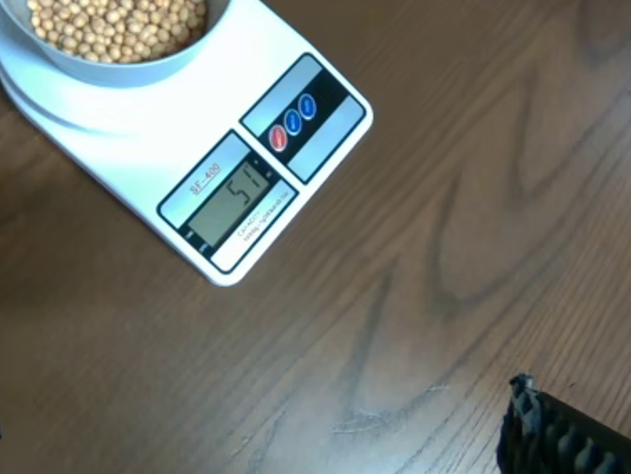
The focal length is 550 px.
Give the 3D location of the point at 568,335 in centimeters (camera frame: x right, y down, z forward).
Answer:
(16.2, 6.4, 37.4)

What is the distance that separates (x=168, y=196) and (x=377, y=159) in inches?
5.58

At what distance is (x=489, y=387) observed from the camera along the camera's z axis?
349 millimetres

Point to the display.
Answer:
(233, 205)

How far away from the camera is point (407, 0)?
0.398 meters

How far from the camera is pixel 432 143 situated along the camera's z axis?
377mm

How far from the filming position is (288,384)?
313mm

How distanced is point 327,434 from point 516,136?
0.242m

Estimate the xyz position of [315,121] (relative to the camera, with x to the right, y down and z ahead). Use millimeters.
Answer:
(-1, -71, 335)

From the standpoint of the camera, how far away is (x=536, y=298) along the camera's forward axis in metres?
0.373

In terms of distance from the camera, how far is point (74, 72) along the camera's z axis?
25.6 cm

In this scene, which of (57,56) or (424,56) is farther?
(424,56)

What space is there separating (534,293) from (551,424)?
11.89 inches

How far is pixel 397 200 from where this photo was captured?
14.17 inches

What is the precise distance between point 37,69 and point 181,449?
0.711ft

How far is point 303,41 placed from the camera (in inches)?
13.40

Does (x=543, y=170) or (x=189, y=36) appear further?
(x=543, y=170)

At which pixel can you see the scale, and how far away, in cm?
(144, 153), 29.4 cm

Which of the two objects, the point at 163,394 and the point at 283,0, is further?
the point at 283,0
